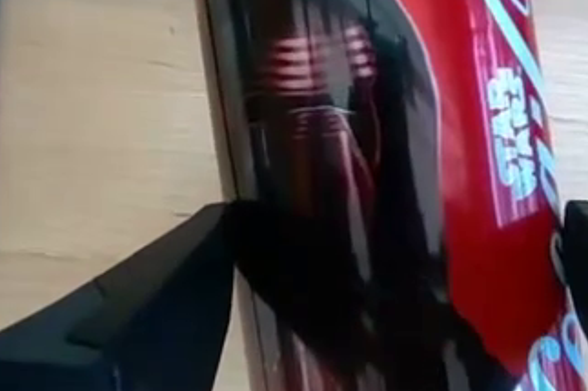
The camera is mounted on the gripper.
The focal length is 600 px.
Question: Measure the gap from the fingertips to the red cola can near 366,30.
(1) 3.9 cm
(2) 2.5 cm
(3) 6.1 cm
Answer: (1) 3.9 cm

